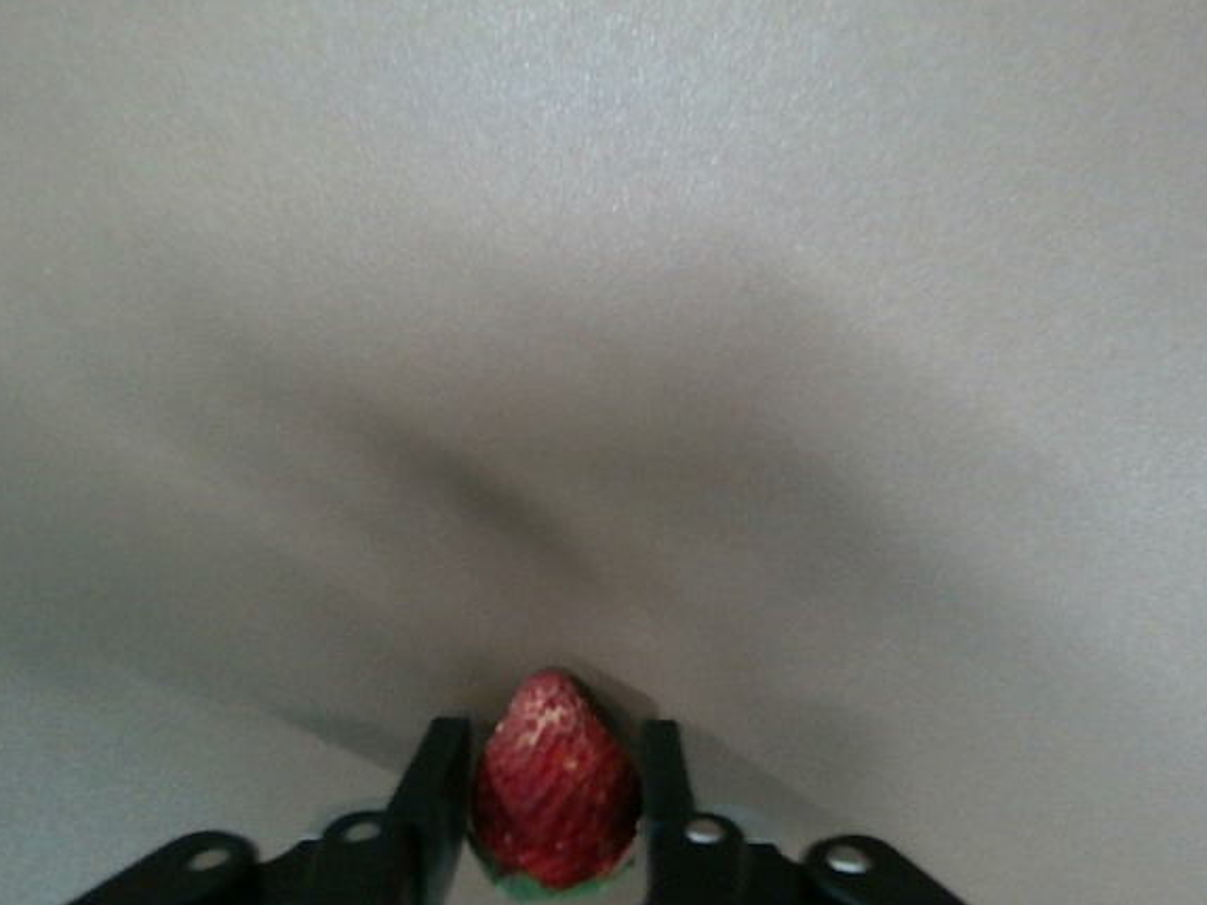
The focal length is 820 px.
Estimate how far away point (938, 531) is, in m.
0.148
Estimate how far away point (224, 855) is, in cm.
10.9
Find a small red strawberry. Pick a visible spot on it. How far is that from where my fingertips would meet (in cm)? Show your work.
Where the fingertips would meet: at (551, 767), depth ~ 16.4 cm
Small red strawberry: at (550, 802), depth ~ 13.7 cm
Ahead = object depth - fingertip depth = 13.7 - 16.4 = -2.7 cm
Right of the fingertips ~ 0.2 cm
Down from the fingertips ~ -0.5 cm
Total distance = sqrt(ahead**2 + right**2 + down**2) = sqrt((-2.7)**2 + 0.2**2 + (-0.5)**2) = 2.8 cm
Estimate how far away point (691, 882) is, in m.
0.103
